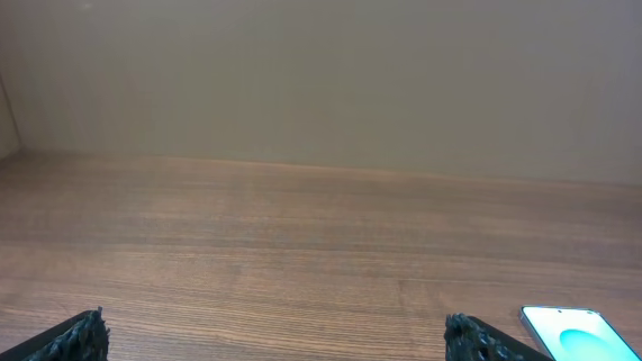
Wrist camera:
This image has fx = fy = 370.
Figure out the three-component gripper-frame offset to the phone near (571,332).
1. right by 0.247 metres, down by 0.163 metres, forward by 0.159 metres
2. right by 0.247 metres, up by 0.163 metres, forward by 0.159 metres
3. left by 0.247 metres, down by 0.163 metres, forward by 0.159 metres
4. left by 0.247 metres, up by 0.163 metres, forward by 0.159 metres
=> 1. right by 0.247 metres, down by 0.163 metres, forward by 0.159 metres
